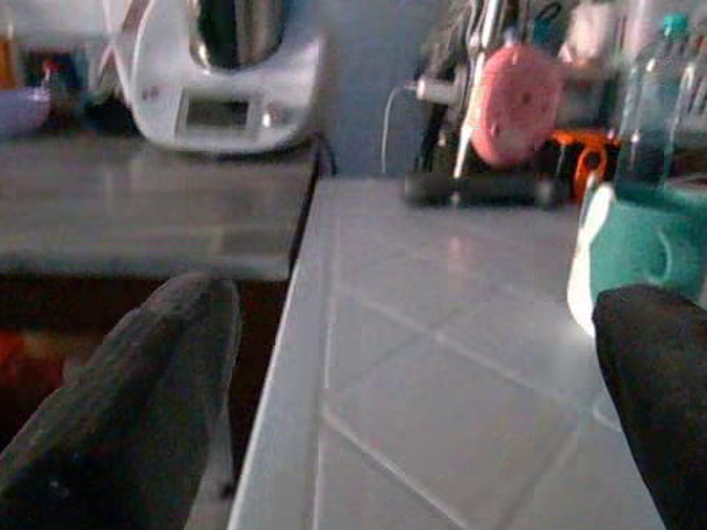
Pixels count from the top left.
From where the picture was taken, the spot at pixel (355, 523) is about 21.9cm away.
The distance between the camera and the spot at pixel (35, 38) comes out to 103.5cm.
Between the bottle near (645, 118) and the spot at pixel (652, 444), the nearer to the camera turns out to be the spot at pixel (652, 444).
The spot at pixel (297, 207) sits 62.7cm from the camera.
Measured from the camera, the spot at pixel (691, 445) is 7.0cm away.
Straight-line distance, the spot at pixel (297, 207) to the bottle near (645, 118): 44.4cm.
